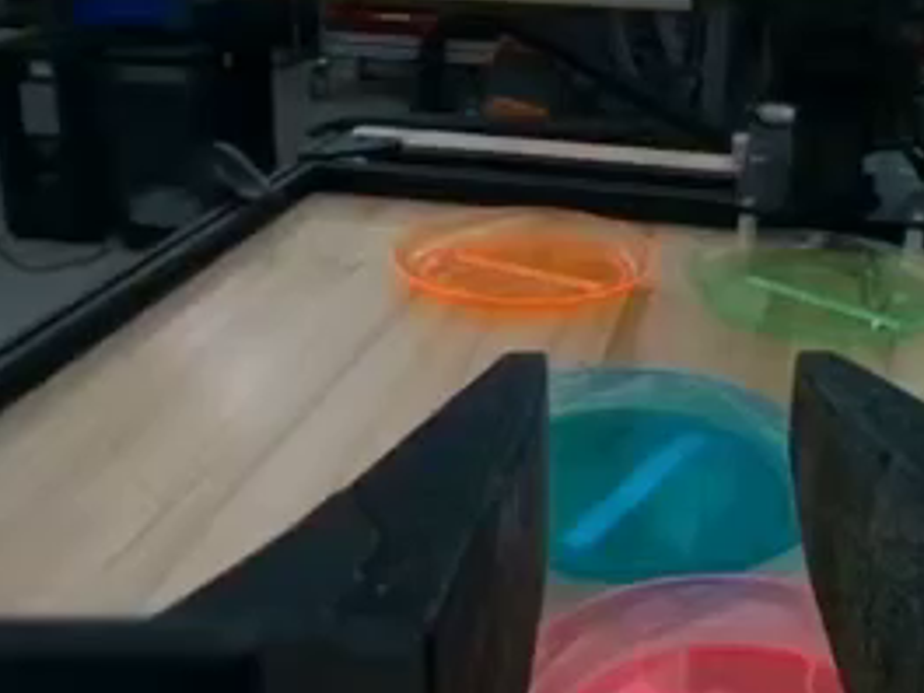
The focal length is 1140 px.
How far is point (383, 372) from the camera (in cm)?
53.6
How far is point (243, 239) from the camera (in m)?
0.703
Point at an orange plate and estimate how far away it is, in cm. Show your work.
Pixel: (526, 260)
Edges: (397, 260), (649, 260)
Size in the image = 649 - 397 = 252 px
True size ~ 15.1 cm
Distance = focal length * true size / size in the image = 1140 * 15.1 / 252 = 68.3 cm
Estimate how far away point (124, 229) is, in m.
3.135
